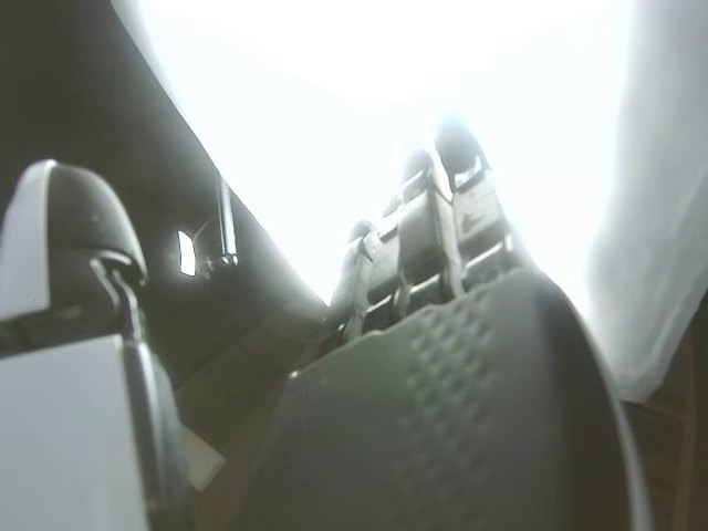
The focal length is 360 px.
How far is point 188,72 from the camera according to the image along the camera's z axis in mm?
514

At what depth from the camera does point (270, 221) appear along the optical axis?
26.49 inches

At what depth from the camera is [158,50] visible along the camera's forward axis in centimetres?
50.5
